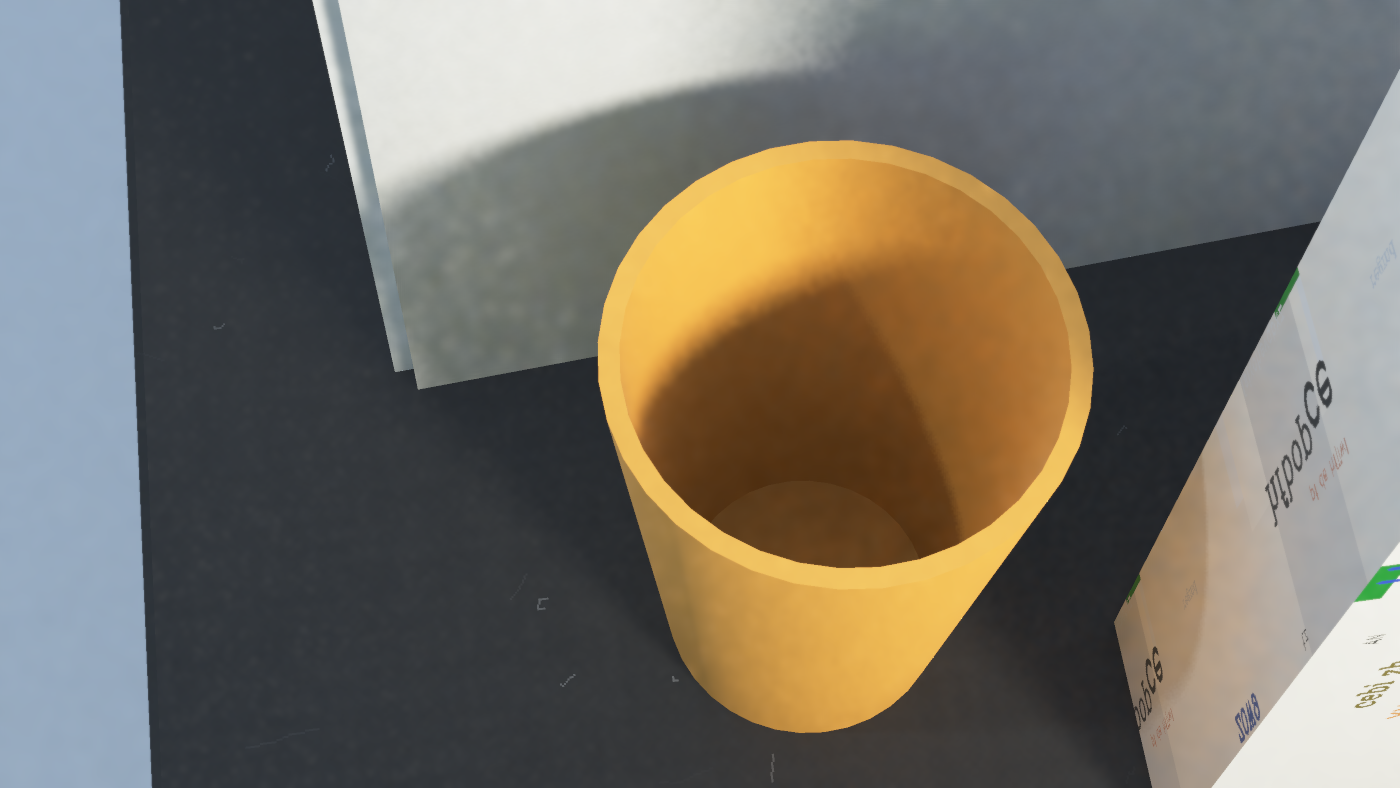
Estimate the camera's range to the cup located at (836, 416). approximately 0.418 m
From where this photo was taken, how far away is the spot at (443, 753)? approximately 0.421 m
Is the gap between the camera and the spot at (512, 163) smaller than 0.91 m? yep
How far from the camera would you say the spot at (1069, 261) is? approximately 0.459 m
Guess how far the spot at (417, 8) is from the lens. approximately 0.340 m
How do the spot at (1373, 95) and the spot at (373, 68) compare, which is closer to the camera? the spot at (373, 68)
